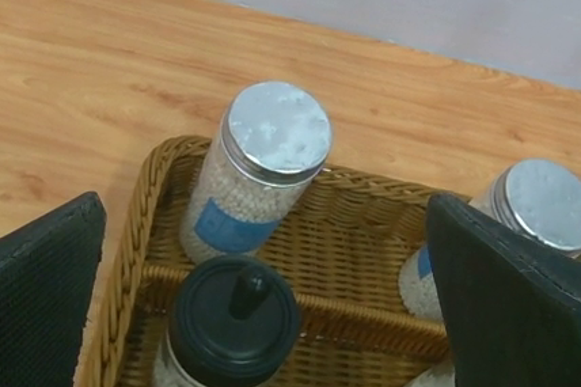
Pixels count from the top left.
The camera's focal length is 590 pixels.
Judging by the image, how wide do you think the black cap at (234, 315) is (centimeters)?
5.8
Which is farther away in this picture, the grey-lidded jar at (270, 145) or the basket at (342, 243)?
basket
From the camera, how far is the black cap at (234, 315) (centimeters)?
27.7
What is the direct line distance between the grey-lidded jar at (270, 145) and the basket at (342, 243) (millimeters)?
182
